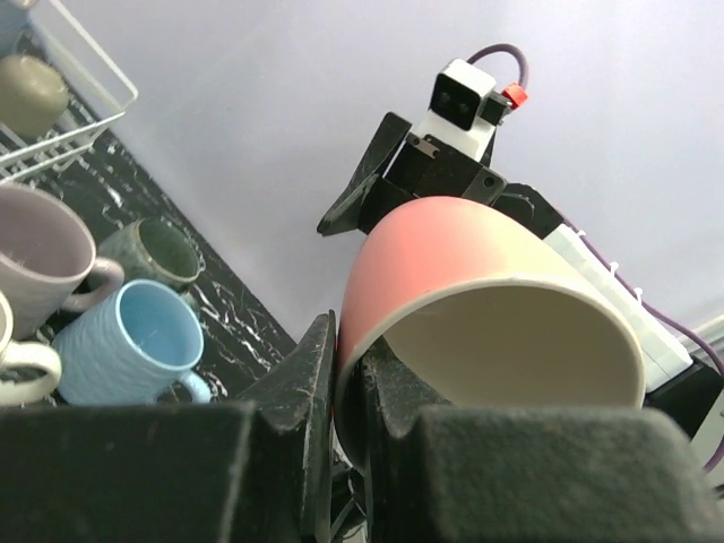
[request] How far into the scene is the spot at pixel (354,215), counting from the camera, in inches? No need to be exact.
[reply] 14
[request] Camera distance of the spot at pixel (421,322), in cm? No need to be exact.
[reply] 18
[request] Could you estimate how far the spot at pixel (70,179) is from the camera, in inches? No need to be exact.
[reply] 21
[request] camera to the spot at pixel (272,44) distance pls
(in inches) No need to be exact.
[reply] 25
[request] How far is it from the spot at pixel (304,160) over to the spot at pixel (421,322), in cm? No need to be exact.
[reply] 55
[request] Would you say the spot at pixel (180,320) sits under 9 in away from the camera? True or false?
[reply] false
